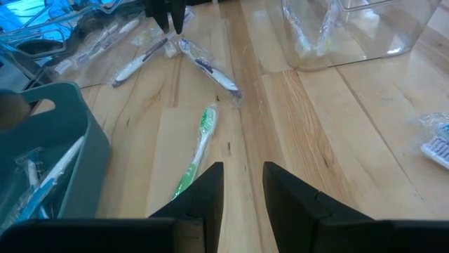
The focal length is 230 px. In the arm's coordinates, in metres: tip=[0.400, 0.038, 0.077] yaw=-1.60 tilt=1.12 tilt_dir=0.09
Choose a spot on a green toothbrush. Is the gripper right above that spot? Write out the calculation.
Green toothbrush: pixel (189, 174)
Where the gripper would land: (267, 231)
Gap right in the image ≈ -0.064 m
Gap up in the image ≈ 0.053 m
Image right, in the arm's axes = (cos(yaw), sin(yaw)) = (cos(-1.60), sin(-1.60)) = (-0.029, -1.000)
Image up, in the arm's axes = (-sin(yaw), cos(yaw)) = (1.000, -0.029)
Move = gap right × image right + gap up × image up = -0.064 × (-0.029, -1.000) + 0.053 × (1.000, -0.029) = (0.055, 0.062) m
Goal = tip + move = (0.400, 0.038) + (0.055, 0.062) = (0.455, 0.100) m
Distance to move = √(0.055² + 0.062²) = 0.083 m
Lined up (within 0.02 m)? 0.083 ≥ 0.02, so no
